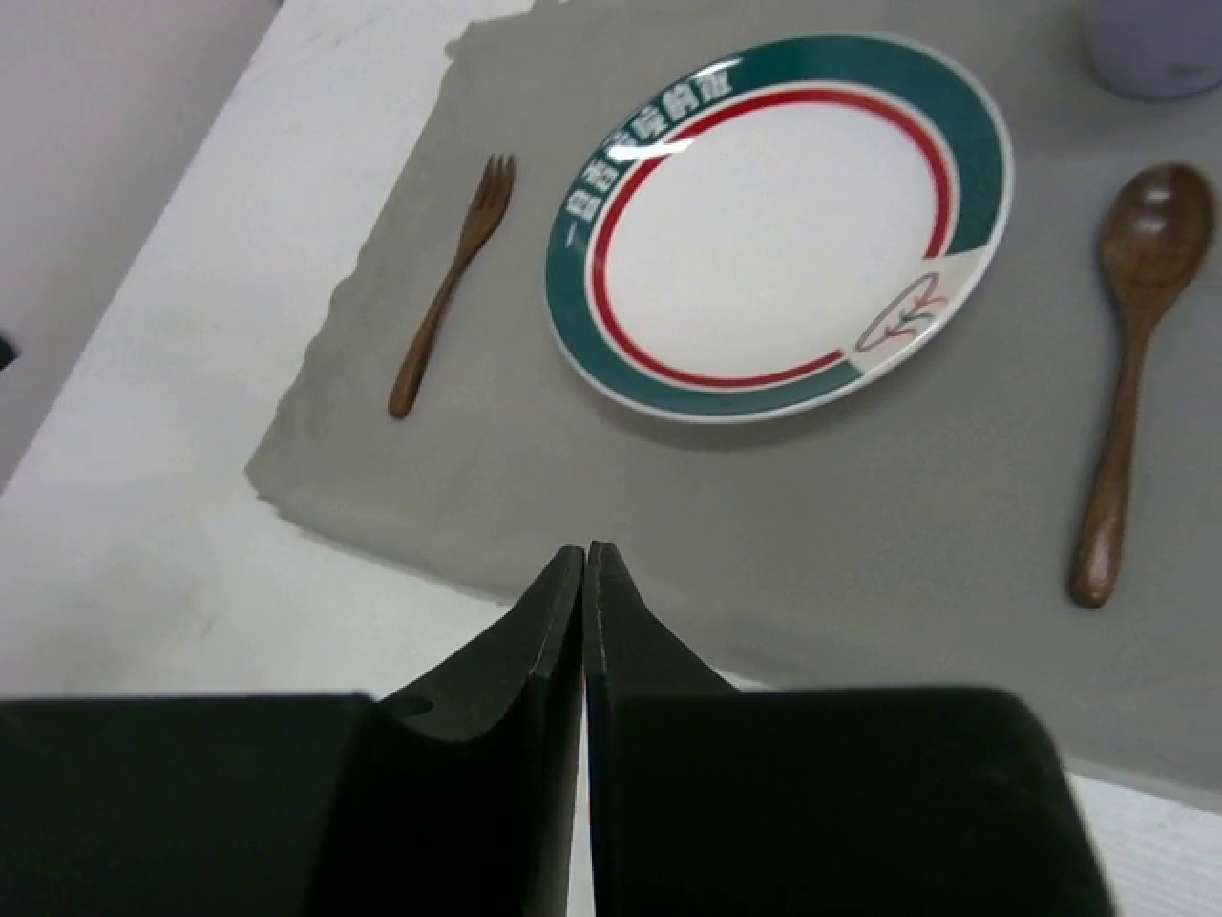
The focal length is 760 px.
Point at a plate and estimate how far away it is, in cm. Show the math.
Location: (783, 224)
Edge pixels: (552, 319), (1007, 137)
Apparent size = √((1007 - 552)² + (319 - 137)²) = 490 px
Real size ≈ 19.8 cm
Depth = focal length × real size / apparent size = 760 × 19.8 / 490 = 30.7 cm
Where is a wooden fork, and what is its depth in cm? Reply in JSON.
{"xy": [489, 201], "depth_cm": 42.2}
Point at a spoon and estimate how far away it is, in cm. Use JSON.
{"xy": [1156, 237], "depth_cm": 25.8}
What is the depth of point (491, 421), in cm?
36.8
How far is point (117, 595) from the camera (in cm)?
44.7
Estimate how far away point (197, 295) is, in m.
0.544
